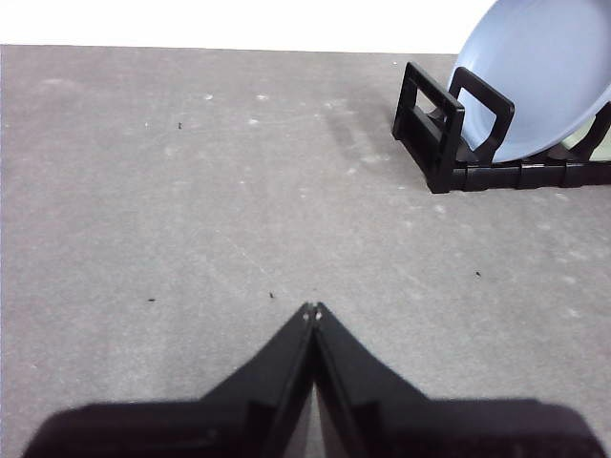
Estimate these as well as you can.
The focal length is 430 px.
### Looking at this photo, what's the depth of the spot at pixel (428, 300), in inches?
11.0 inches

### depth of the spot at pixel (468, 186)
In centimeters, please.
38.7 centimeters

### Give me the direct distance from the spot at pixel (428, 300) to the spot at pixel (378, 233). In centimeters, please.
7.1 centimeters

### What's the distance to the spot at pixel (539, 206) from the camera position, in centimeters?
37.9 centimeters

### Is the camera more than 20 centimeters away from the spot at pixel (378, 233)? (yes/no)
Yes

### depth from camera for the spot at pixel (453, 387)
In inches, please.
9.1 inches

